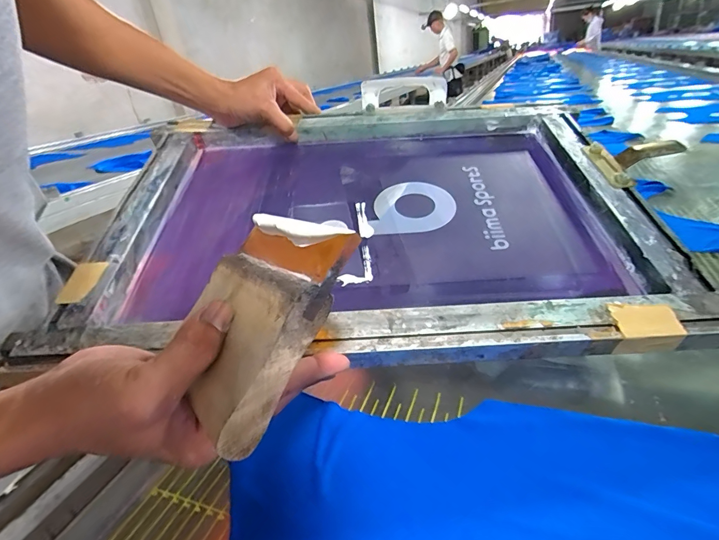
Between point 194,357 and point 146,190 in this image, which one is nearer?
point 194,357

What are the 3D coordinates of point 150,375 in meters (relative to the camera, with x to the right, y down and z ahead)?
(-0.101, 0.051, 0.198)

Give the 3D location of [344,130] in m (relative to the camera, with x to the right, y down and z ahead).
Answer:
(-0.020, -0.192, 0.543)

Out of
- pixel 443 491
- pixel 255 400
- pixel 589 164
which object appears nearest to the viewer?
pixel 255 400

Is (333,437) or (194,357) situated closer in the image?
(194,357)

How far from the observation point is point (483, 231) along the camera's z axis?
413mm

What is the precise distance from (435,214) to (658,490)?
0.976 ft

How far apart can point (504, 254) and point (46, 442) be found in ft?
1.198

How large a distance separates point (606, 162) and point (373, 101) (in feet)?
0.987

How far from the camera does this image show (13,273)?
0.999ft

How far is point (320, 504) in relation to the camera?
0.268m

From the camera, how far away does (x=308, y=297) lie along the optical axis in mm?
196

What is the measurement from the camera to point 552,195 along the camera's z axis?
44.4 centimetres

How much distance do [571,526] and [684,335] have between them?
0.161 m

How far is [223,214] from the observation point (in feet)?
1.511

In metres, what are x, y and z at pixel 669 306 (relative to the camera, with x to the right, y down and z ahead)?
(0.242, 0.028, 0.300)

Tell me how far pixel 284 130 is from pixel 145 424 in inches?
16.20

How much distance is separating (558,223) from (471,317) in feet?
0.599

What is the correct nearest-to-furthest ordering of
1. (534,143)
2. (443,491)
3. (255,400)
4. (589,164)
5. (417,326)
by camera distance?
(255,400)
(443,491)
(417,326)
(589,164)
(534,143)

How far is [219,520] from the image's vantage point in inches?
10.68

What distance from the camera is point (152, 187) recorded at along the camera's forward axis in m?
0.456

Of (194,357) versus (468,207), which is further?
(468,207)

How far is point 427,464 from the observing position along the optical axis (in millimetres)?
283
